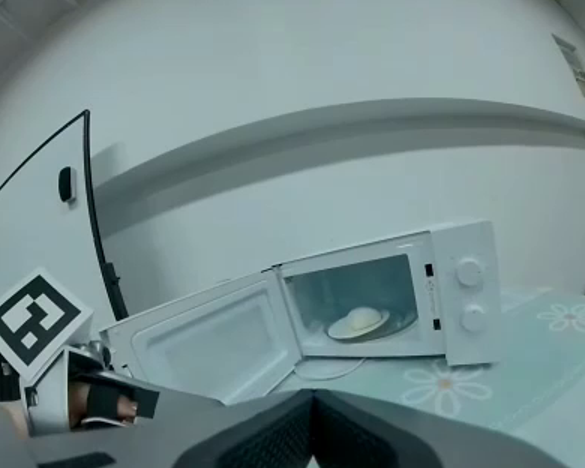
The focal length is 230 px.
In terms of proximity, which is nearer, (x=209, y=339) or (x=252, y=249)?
(x=209, y=339)

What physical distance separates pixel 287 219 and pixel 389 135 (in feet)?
1.85

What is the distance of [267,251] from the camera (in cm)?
88.7

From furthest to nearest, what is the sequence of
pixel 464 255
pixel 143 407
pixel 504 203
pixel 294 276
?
pixel 504 203 → pixel 294 276 → pixel 464 255 → pixel 143 407

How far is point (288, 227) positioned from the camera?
35.03 inches

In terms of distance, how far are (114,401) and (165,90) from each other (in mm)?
1021

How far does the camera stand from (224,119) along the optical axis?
0.77 m

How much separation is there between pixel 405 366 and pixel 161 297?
95.4 cm

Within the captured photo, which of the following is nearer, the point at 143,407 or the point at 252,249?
the point at 143,407

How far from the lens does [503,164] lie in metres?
0.87

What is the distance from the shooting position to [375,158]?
2.938ft

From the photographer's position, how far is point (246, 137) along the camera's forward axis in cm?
84.2

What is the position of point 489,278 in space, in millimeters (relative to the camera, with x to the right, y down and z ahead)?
(298, 56, 267)

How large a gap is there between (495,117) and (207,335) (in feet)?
5.06

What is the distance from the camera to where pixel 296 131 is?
88.7cm

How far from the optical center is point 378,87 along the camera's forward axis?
2.483 ft

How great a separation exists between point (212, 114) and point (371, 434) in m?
0.92

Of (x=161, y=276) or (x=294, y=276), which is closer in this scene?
(x=294, y=276)

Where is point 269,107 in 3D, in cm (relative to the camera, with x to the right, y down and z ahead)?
(-8.4, -44.3, 76.2)

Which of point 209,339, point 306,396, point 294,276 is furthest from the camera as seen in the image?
point 294,276

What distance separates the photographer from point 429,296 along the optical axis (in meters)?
0.35

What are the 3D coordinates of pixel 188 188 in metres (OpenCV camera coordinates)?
(-0.429, -0.196, 0.912)

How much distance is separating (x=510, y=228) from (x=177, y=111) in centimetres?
154.2
